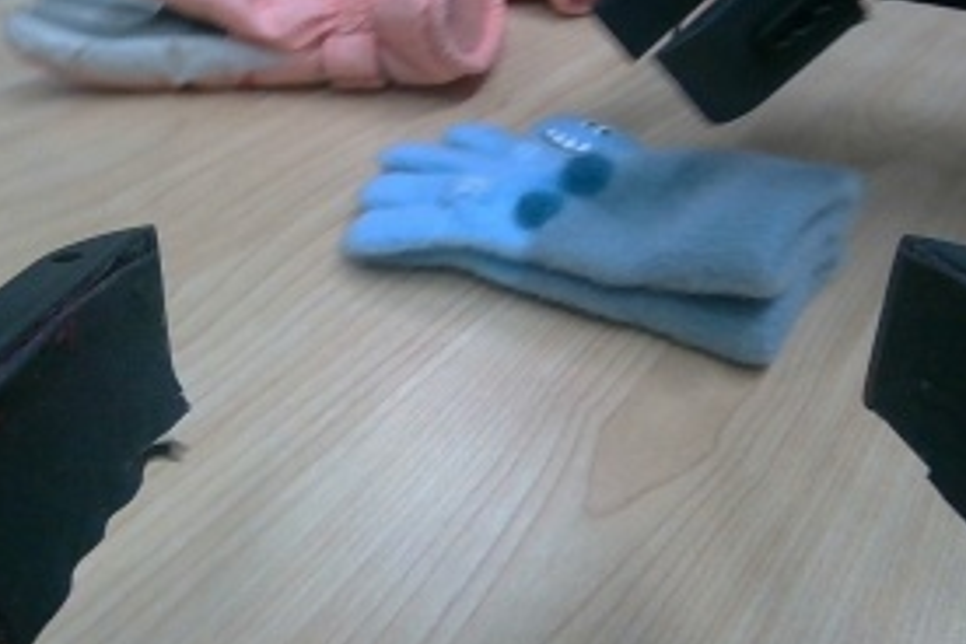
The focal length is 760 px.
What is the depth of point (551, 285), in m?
0.202
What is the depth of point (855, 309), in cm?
20.1
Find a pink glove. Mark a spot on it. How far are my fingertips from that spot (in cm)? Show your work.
Where the fingertips would meet: at (512, 289), depth ≈ 11.4 cm
Pink glove: at (400, 19), depth ≈ 28.8 cm
Ahead = object depth - fingertip depth = 28.8 - 11.4 = 17.4 cm
Right of the fingertips ≈ -2.8 cm
Down from the fingertips ≈ -9.1 cm
Straight-line distance = √(ahead² + right² + down²) = √(17.4² + (-2.8)² + (-9.1)²) = 19.8 cm
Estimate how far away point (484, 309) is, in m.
0.206
